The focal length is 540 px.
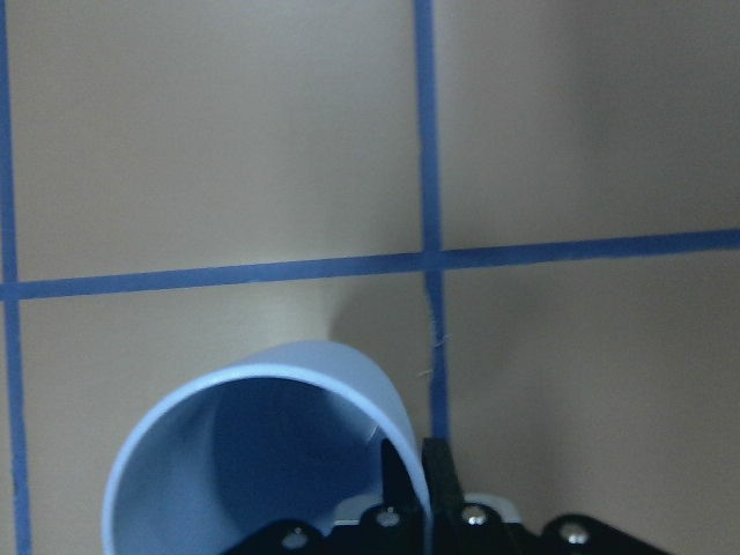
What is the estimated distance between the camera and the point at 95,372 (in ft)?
0.981

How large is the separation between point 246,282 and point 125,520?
0.166 metres

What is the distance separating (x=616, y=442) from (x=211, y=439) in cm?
19.9

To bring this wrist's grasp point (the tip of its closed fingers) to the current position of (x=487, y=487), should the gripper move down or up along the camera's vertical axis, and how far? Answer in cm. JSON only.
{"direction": "down", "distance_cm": 4.9}

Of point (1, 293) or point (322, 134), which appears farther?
point (1, 293)

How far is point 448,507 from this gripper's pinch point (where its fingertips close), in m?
0.043

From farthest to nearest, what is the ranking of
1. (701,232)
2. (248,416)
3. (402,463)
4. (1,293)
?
(1,293) → (701,232) → (248,416) → (402,463)

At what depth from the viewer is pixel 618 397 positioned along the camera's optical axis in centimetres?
26.7

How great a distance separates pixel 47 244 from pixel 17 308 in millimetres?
41

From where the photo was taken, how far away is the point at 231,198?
0.285 meters

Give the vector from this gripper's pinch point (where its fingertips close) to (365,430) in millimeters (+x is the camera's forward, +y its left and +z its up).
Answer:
(71, 16, -8)

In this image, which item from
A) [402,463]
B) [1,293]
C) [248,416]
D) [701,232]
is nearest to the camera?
[402,463]

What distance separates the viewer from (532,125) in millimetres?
266

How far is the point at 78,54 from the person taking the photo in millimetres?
293

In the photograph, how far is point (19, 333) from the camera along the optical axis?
303 millimetres

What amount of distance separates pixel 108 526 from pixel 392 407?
0.079 m

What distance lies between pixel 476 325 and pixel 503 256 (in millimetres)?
38

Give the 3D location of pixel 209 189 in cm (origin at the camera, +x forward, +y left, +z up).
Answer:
(28.7, 8.7, 4.8)

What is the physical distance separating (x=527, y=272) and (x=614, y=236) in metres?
0.045

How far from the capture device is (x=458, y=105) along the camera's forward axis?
0.886 ft

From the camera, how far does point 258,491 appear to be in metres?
0.188

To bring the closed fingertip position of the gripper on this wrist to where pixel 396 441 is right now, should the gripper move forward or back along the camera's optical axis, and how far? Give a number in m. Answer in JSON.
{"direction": "back", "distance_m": 0.030}

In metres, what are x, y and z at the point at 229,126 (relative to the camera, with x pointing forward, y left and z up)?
(0.284, 0.076, 0.081)

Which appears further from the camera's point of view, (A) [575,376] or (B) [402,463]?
(A) [575,376]

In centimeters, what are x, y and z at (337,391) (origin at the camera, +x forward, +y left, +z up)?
(13.2, 0.9, -2.8)

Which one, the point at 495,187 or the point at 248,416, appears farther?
the point at 495,187

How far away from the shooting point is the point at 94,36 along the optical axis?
0.955 feet
